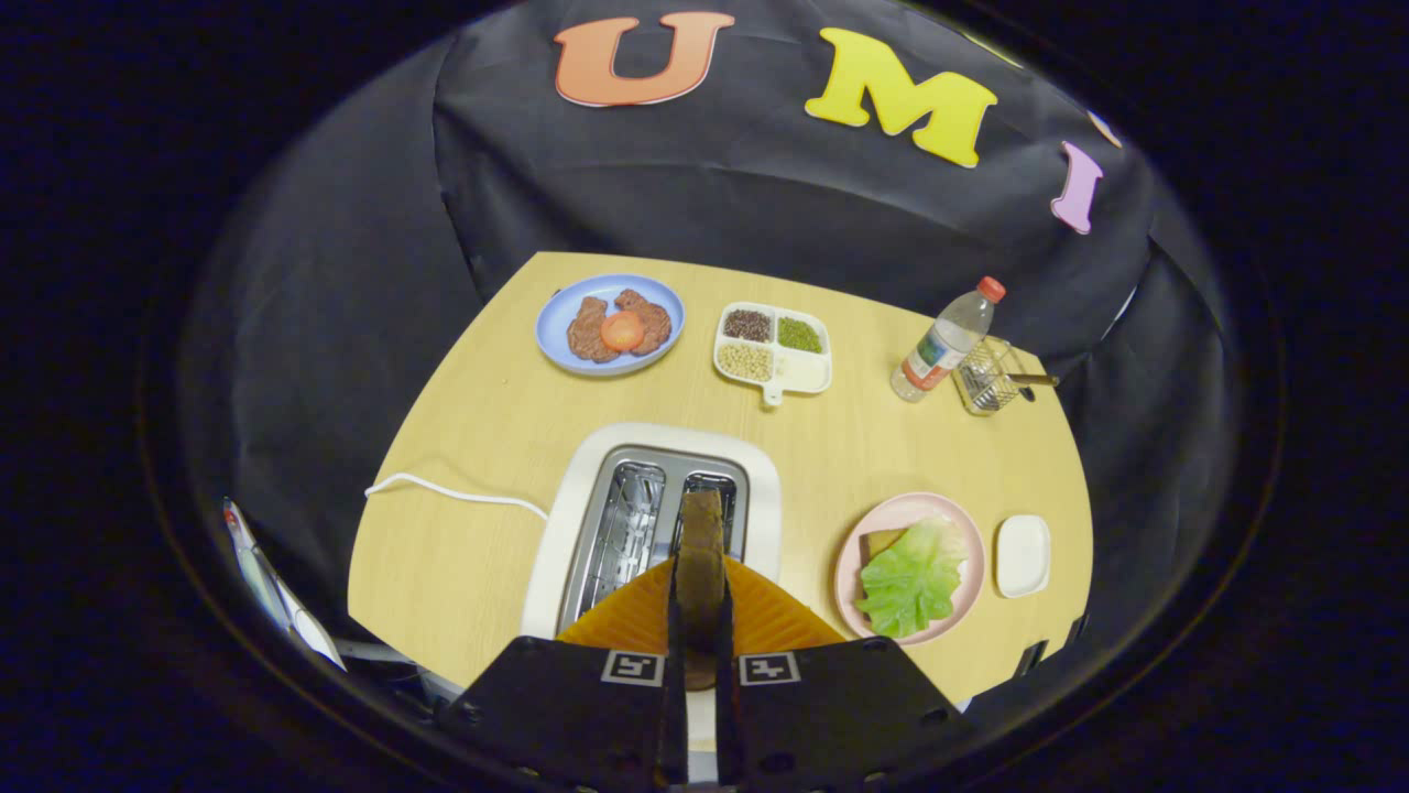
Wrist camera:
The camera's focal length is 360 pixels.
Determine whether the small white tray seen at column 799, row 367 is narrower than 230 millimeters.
yes
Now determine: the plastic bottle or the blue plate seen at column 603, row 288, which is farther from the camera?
blue plate
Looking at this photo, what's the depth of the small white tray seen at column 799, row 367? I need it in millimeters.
451
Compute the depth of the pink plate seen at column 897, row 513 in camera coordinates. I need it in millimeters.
331
